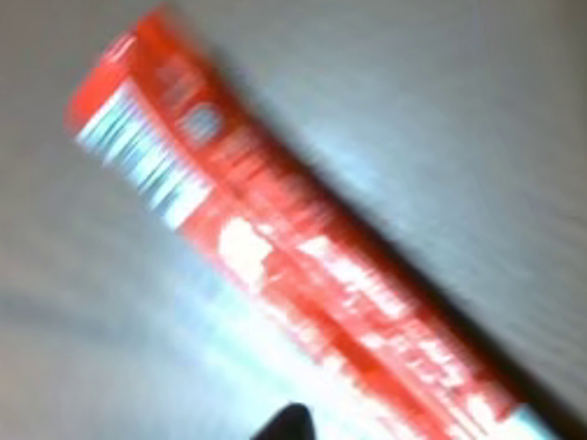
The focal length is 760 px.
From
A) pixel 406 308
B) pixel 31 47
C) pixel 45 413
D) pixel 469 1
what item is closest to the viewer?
pixel 469 1

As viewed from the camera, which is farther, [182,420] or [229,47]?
[182,420]

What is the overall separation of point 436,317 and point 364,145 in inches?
1.71

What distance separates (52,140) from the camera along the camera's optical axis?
202 mm

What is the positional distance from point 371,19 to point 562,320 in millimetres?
80

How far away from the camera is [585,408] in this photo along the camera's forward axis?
170 millimetres

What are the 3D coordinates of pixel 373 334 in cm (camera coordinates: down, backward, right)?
(2.7, -17.8, 1.9)

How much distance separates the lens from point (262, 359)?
19.8 cm

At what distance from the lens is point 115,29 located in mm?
187

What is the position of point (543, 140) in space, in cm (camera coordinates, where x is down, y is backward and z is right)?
(-1.7, -15.6, 5.4)

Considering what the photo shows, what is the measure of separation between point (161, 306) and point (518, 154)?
0.323 ft

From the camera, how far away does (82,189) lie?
0.664 feet

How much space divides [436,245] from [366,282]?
0.018m

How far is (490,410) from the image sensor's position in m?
0.174

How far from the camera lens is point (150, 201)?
0.197m

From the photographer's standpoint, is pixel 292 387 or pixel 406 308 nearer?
pixel 406 308

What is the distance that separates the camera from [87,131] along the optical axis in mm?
197

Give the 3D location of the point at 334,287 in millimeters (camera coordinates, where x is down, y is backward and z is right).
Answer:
(16, -178, 10)

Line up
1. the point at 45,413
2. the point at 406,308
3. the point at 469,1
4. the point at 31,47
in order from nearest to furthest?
the point at 469,1
the point at 406,308
the point at 31,47
the point at 45,413

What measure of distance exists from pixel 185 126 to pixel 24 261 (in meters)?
0.062

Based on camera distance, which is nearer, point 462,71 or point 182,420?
point 462,71

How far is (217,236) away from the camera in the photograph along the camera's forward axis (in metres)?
0.187

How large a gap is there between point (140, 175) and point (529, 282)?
0.097 m
